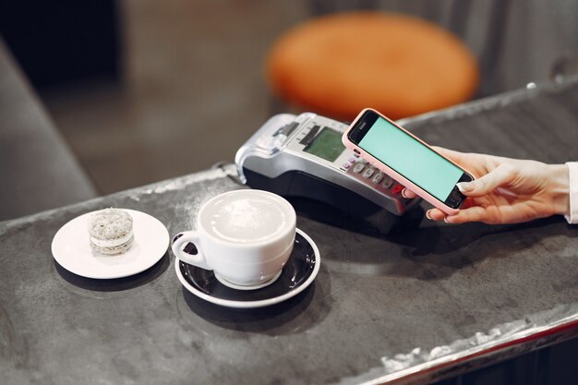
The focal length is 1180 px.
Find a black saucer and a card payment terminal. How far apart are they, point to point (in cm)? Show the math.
Black saucer: at (262, 295), depth ≈ 112.4 cm
Card payment terminal: at (317, 166), depth ≈ 121.9 cm
Offset in the image plane ≈ 13.6 cm
Depth offset = 121.9 - 112.4 = 9.5 cm
Total distance = sqrt(offset in the image plane^2 + depth offset^2) = sqrt(13.6^2 + 9.5^2) = 16.6 cm
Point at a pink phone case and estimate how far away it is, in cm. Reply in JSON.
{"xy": [393, 172], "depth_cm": 116.6}
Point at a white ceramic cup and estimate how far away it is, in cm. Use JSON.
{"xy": [241, 237], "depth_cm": 109.3}
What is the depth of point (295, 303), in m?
1.134
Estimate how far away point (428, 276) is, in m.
1.169
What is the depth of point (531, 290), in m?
1.154
